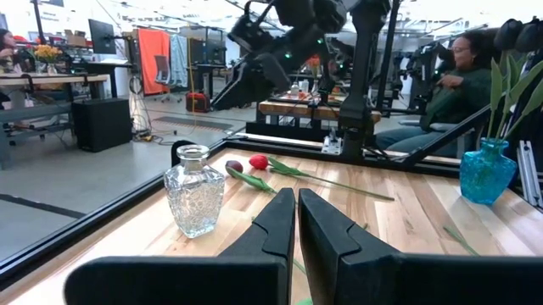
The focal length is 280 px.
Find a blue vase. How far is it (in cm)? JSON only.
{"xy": [487, 169], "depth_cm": 52.1}
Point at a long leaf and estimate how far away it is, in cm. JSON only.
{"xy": [251, 180], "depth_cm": 57.9}
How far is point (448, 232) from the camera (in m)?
0.452
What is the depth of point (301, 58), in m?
0.427
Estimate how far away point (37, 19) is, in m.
3.286
